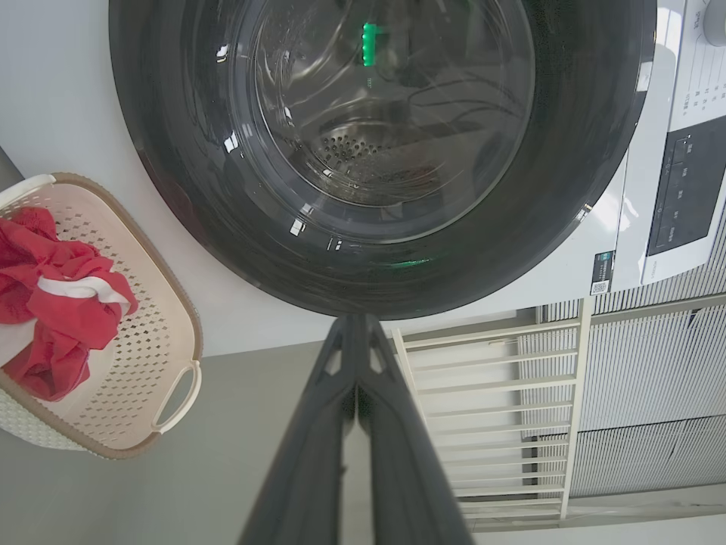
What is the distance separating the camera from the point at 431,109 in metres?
0.403

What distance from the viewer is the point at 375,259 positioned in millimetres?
457

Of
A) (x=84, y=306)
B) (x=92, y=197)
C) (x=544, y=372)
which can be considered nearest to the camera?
(x=84, y=306)

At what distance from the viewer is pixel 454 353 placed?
6.152 feet

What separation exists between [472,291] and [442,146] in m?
0.172

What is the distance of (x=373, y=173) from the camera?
450 millimetres

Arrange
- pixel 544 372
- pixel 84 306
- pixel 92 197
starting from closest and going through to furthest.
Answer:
pixel 84 306 < pixel 92 197 < pixel 544 372

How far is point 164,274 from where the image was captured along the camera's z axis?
50.9cm

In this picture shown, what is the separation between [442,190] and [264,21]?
0.255m

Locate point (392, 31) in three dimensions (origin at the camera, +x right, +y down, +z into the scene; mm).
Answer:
(31, -241, 376)

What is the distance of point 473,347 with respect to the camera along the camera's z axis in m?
1.846

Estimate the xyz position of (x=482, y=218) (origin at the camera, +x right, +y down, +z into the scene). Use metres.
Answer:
(0.136, -0.060, 0.421)

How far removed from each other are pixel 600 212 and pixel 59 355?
59.7cm

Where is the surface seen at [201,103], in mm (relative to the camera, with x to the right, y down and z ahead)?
(-161, -170, 371)

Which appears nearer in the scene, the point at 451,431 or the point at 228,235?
the point at 228,235

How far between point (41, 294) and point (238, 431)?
635mm

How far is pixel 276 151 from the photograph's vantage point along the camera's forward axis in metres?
0.447

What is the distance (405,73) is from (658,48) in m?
0.239

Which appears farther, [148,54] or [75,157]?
[75,157]

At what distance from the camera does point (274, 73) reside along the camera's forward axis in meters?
0.404

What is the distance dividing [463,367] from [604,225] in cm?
157.6

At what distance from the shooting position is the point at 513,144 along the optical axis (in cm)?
38.9

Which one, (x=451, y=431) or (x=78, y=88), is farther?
(x=451, y=431)
